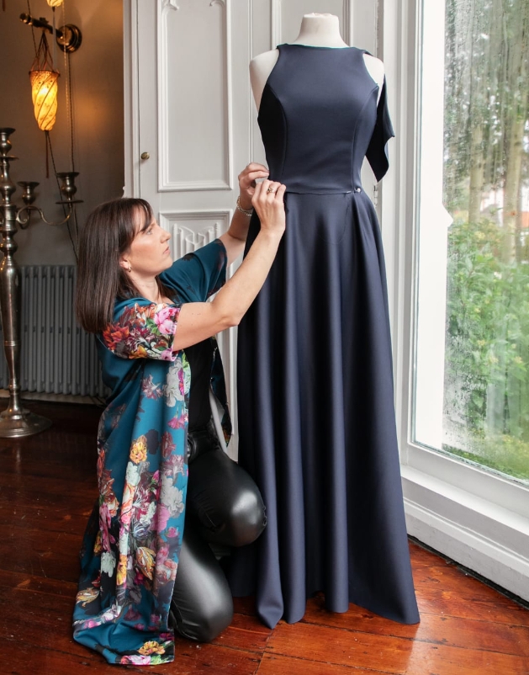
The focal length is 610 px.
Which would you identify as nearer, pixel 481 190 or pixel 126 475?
pixel 126 475

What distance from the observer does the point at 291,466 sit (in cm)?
152

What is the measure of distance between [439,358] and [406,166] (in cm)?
68

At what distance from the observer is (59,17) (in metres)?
3.77

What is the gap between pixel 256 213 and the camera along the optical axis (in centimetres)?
159

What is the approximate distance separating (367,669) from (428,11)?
6.49 feet

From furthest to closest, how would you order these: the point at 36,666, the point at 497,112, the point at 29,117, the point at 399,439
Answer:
the point at 29,117, the point at 399,439, the point at 497,112, the point at 36,666

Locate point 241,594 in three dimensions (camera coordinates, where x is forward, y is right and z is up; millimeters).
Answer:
(1656, -62, -696)

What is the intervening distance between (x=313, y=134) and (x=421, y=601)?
4.17 ft

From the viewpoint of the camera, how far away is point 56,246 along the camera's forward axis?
3.98 m

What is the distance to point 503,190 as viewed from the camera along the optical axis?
6.01 ft

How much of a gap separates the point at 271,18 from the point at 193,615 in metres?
2.10

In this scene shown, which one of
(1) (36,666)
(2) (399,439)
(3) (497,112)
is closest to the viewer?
(1) (36,666)

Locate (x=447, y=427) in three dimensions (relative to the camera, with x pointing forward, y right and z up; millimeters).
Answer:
(2088, 627, -306)

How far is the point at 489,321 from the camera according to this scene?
1917 mm

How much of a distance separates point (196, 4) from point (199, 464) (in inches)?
74.8

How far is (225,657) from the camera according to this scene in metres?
1.43

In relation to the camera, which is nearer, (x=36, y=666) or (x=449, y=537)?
(x=36, y=666)

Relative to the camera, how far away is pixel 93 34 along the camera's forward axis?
3.68 m

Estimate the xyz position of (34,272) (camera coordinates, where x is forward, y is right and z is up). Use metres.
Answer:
(3.94, -1.49, 0.42)

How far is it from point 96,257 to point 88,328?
18 centimetres

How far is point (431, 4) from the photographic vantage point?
2.03 metres

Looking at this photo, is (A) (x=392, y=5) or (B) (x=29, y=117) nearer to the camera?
(A) (x=392, y=5)
